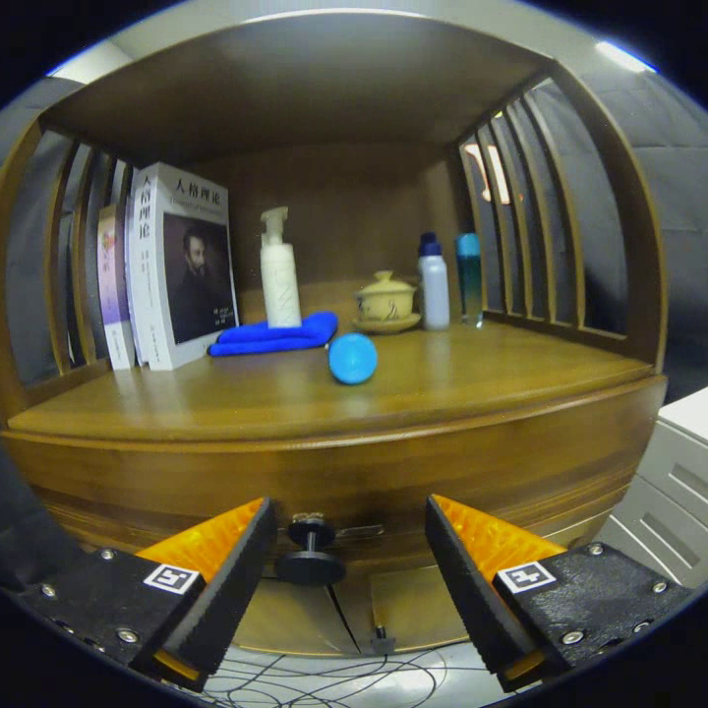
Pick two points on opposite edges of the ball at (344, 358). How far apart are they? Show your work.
Physical size ~ 3.1 cm
Opposite edges: (327, 358), (377, 358)
Apparent size = 377 - 327 = 50 px
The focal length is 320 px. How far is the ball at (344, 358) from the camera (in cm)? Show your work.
Distance = focal length * physical size / apparent size = 320 * 3.1 / 50 = 19.8 cm
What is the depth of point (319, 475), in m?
0.151
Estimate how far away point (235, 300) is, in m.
0.466
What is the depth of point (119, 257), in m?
0.289
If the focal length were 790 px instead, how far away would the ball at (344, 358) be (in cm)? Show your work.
Distance = focal length * physical size / apparent size = 790 * 3.1 / 50 = 49.0 cm
